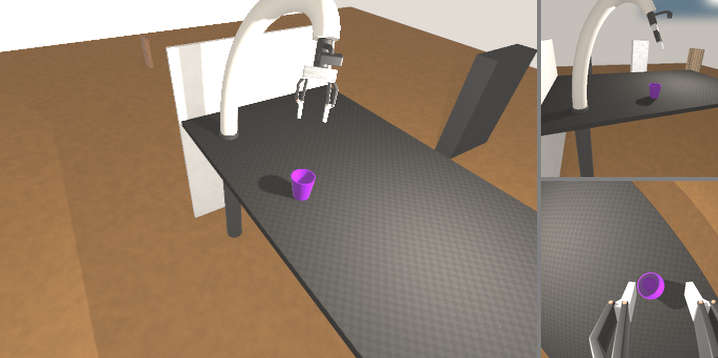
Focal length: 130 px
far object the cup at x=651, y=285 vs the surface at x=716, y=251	surface at x=716, y=251
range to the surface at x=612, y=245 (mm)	519
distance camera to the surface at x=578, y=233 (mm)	537
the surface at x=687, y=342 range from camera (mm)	475
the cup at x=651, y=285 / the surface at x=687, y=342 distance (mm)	307
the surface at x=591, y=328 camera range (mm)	518
